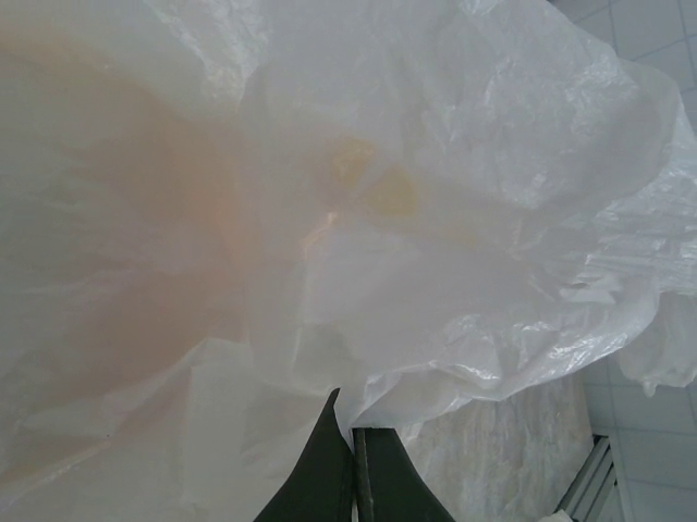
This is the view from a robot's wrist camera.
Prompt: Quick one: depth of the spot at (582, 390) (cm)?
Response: Approximately 63cm.

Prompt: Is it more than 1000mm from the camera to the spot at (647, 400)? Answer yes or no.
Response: no

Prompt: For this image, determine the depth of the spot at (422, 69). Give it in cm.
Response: About 23cm from the camera.

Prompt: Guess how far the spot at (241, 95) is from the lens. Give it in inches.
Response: The depth is 9in.

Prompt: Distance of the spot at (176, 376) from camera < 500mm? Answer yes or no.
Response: yes

